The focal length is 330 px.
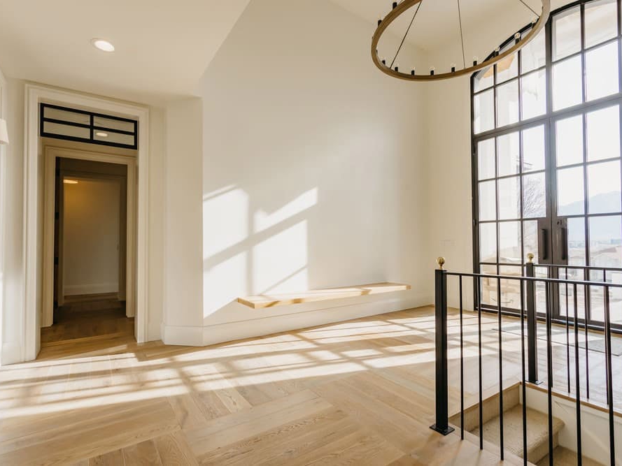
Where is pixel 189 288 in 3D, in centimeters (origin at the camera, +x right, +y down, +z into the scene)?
(-126, 57, 344)

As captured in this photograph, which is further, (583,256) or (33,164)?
(583,256)

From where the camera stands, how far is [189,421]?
2029 millimetres

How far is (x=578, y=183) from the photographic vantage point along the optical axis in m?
4.01

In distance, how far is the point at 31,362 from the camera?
2974 millimetres

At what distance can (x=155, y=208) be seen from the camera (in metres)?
3.57

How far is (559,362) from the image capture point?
10.0 feet

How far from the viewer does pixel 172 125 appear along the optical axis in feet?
11.5

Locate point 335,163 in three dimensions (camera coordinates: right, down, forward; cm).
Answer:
(33, -95, 450)

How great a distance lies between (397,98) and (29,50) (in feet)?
14.7

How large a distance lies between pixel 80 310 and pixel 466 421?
539 centimetres

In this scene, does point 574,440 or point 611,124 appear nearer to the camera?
point 574,440

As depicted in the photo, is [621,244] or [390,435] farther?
[621,244]

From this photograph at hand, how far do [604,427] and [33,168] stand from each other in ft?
16.5

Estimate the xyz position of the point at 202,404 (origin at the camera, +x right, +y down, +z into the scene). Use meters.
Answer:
(-0.73, 1.16, 2.24)

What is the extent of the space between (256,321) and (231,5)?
2.96 metres

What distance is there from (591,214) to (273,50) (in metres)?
4.19

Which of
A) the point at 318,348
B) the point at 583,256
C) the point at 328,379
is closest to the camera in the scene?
the point at 328,379

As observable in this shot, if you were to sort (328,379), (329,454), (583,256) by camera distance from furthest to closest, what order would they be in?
(583,256) > (328,379) > (329,454)

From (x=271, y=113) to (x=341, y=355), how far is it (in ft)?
9.20

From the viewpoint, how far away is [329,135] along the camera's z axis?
14.6 ft

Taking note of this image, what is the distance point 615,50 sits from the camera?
12.4 feet

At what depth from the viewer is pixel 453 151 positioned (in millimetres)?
5232
